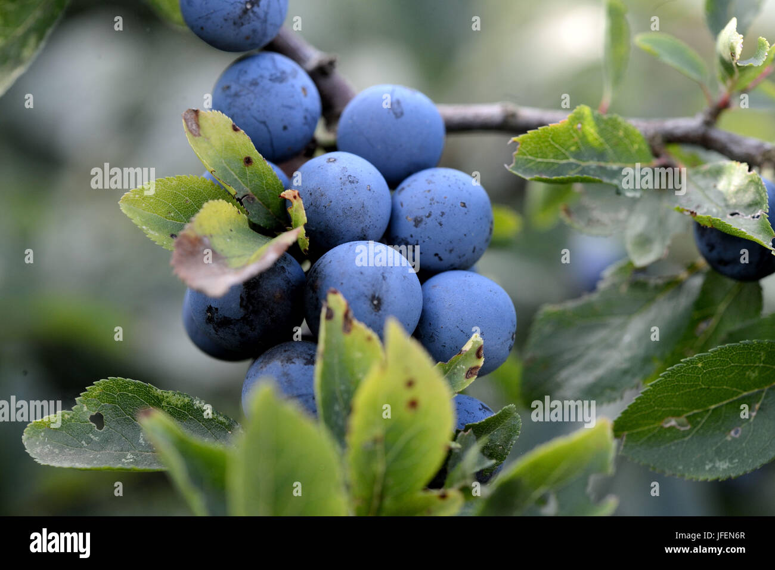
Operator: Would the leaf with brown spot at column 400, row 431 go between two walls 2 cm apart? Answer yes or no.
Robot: yes
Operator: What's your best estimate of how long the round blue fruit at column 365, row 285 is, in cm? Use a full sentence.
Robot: A ruler laid along the round blue fruit at column 365, row 285 would read about 1.3 cm.
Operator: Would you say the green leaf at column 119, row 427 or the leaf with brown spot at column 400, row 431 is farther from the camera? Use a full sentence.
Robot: Of the green leaf at column 119, row 427 and the leaf with brown spot at column 400, row 431, the more distant from the viewpoint is the green leaf.
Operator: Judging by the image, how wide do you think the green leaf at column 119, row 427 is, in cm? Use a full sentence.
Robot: The real width of the green leaf at column 119, row 427 is roughly 1.1 cm.
